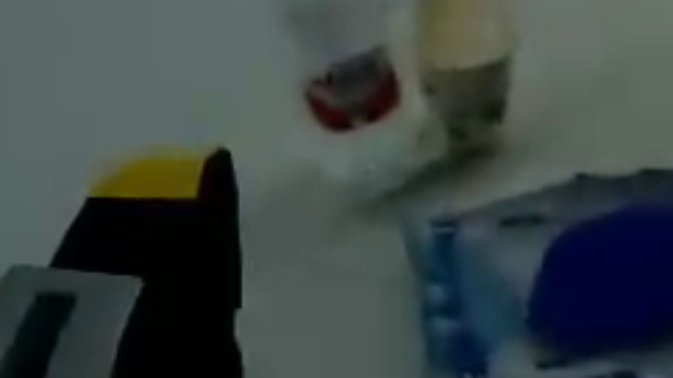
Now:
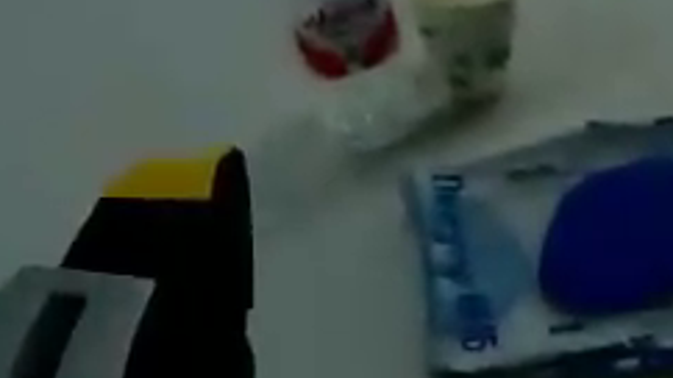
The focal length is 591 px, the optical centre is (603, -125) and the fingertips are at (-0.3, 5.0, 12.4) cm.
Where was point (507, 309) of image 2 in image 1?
[497, 346]
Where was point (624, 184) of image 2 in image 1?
[610, 231]
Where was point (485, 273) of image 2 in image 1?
[478, 312]
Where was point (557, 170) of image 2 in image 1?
[547, 218]
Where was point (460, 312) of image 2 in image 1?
[454, 348]
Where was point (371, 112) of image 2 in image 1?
[374, 162]
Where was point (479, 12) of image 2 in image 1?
[476, 72]
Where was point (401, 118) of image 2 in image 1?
[402, 167]
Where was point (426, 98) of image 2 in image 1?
[425, 151]
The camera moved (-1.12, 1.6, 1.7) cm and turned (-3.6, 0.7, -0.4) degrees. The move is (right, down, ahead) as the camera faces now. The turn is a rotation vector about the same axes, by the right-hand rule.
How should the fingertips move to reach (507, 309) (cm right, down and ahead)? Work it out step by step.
Match in image 1: (497, 346)
Lens distortion: too large to triangulate
Estimated depth ≈ 19.7 cm
Right of the camera ≈ -4.0 cm
Down from the camera ≈ 18.3 cm
Offset = (right, down, depth) - fingertips = (-4.0, 18.3, 19.7) - (-0.3, 5.0, 12.4) = (-3.7, 13.3, 7.3) cm
Between the fingers? no
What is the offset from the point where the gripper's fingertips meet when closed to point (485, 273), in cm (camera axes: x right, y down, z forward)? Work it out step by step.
Match in image 1: (478, 312)
Lens distortion: too large to triangulate
Estimated depth ≈ 21.1 cm
Right of the camera ≈ -5.1 cm
Down from the camera ≈ 17.3 cm
Offset = (right, down, depth) - fingertips = (-5.1, 17.3, 21.1) - (-0.3, 5.0, 12.4) = (-4.8, 12.3, 8.7) cm
Between the fingers? no
